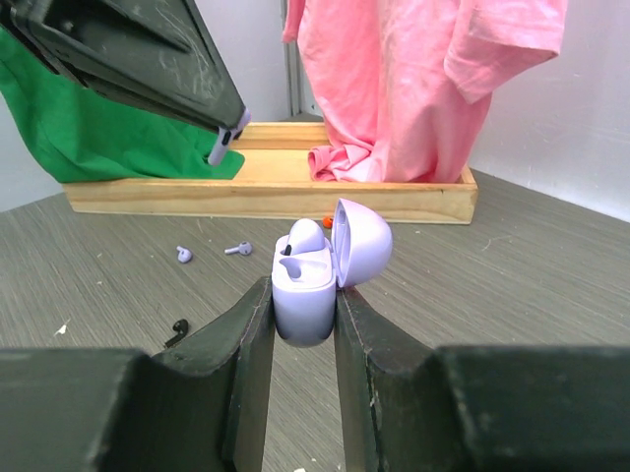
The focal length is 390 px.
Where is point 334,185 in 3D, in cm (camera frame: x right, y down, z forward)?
(3.1, -7.1, 49.6)

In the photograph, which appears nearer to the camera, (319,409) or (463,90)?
(319,409)

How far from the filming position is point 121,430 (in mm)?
38

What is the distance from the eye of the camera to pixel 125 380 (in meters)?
0.038

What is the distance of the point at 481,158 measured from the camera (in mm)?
640

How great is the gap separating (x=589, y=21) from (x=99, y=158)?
0.650 meters

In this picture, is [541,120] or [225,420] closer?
[225,420]

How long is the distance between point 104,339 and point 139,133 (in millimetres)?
334

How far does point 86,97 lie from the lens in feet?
1.622

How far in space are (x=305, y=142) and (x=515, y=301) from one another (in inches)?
17.36

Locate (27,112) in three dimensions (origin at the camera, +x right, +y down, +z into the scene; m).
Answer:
(-0.340, -0.154, 0.460)

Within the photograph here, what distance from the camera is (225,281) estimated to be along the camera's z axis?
1.422ft

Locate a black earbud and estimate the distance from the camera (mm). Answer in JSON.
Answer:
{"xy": [177, 331], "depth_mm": 372}

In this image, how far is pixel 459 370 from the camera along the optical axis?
0.033 meters

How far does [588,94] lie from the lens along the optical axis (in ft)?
1.635

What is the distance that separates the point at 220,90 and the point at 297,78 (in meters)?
0.788

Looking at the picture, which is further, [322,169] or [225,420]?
[322,169]

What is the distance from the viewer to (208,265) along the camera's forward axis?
0.457 metres
